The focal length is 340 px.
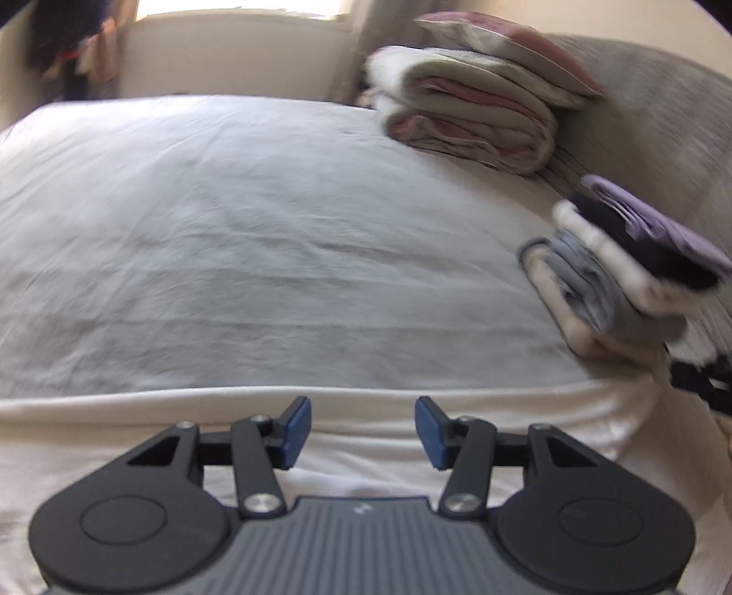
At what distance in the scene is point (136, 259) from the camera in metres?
0.259

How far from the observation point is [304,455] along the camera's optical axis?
7.02 inches

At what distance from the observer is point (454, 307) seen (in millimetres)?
313

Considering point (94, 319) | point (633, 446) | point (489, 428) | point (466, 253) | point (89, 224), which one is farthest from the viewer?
point (466, 253)

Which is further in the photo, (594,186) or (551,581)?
(594,186)

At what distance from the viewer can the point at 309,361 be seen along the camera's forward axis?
0.228 metres

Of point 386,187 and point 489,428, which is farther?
point 386,187

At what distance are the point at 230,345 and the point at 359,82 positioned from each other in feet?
7.074

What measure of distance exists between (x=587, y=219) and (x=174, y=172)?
1.783 feet

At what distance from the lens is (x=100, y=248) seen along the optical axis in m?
0.257

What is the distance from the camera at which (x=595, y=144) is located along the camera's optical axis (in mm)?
736

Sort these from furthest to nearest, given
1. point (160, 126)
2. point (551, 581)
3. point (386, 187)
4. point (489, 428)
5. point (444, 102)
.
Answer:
1. point (444, 102)
2. point (160, 126)
3. point (386, 187)
4. point (489, 428)
5. point (551, 581)

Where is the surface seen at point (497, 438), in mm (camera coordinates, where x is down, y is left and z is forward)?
(36, -42, 95)

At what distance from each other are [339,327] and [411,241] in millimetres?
180

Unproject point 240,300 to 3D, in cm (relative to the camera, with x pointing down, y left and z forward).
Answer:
(-1.8, 9.5, 25.5)

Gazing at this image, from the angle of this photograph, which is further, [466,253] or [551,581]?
[466,253]

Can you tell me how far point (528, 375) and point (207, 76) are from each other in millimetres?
2419

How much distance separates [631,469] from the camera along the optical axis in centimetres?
20.6

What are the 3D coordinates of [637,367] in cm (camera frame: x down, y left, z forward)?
(5.6, -34.6, 32.2)

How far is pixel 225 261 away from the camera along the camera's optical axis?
28.5 cm

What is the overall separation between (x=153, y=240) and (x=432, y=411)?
0.302 metres

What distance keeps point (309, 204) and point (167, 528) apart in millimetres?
401

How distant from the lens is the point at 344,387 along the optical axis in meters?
0.219
